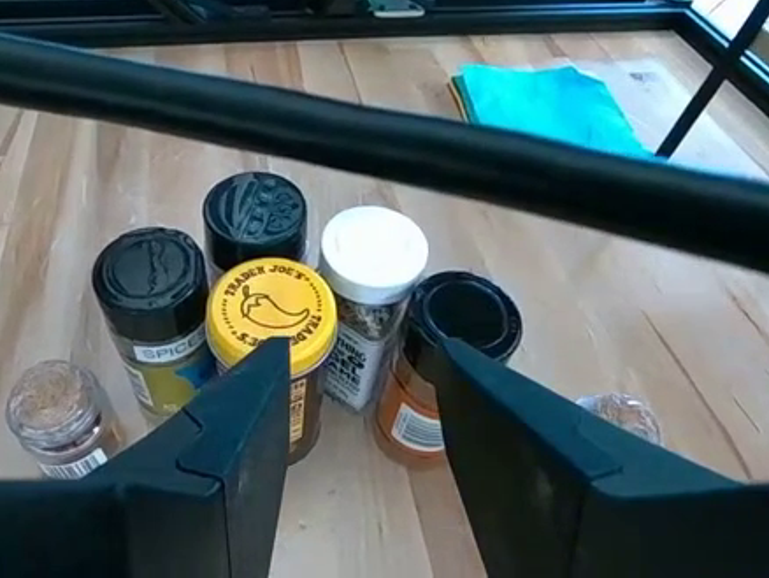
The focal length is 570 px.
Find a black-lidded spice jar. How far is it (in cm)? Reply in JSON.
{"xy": [253, 209], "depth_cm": 23.8}
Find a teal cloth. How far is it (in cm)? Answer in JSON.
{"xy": [553, 102], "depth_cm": 47.1}
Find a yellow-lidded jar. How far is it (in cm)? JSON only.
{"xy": [273, 296], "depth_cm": 21.3}
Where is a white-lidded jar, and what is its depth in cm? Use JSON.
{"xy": [374, 241], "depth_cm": 23.5}
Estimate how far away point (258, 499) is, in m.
0.075
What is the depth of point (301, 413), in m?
0.239
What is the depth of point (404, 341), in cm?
22.5
